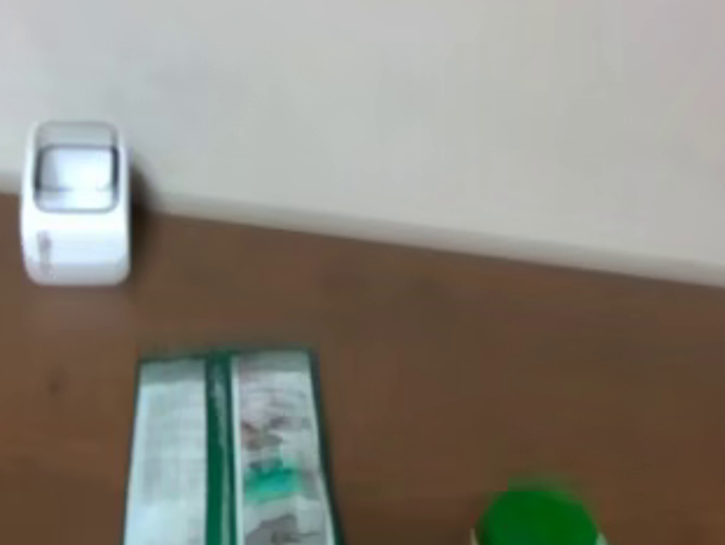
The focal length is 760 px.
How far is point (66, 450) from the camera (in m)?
0.53
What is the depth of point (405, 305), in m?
0.71
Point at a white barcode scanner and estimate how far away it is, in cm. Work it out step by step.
Position in the image: (73, 181)
Edge pixels: (22, 203), (129, 203)
Size in the image = 129 - 22 = 107 px
Physical size ≈ 8.9 cm
Depth = focal length * physical size / size in the image = 760 * 8.9 / 107 = 63.2 cm
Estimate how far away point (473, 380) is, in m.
0.64
